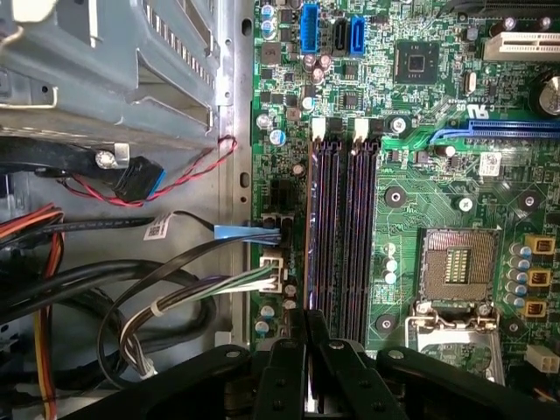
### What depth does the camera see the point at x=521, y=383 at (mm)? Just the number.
206

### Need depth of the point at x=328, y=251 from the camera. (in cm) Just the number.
19.1

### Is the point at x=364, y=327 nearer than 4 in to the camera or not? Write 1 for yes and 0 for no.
0

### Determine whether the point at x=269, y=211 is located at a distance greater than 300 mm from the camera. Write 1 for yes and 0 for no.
0

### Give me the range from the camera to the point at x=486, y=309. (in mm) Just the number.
199

